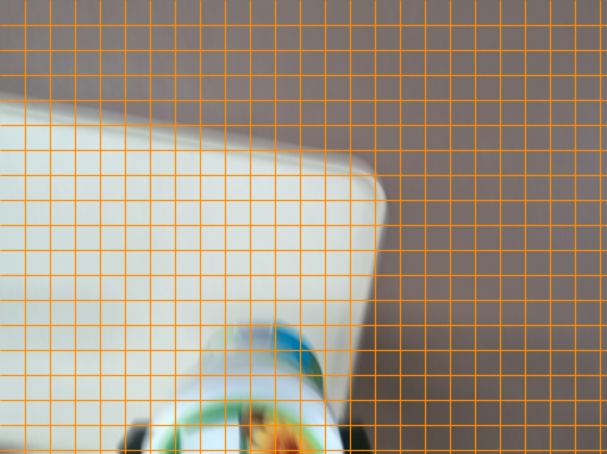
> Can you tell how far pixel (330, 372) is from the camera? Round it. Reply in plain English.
Depth: 40 cm.
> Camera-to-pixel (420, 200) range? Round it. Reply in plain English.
Approximately 40 cm.
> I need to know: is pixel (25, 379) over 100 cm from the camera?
no
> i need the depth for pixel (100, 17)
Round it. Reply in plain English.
That's 39 cm.
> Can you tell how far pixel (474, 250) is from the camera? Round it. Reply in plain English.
Estimated at 40 cm.
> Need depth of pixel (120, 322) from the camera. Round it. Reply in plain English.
Looks like 40 cm.
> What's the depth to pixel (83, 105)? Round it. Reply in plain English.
Depth: 39 cm.
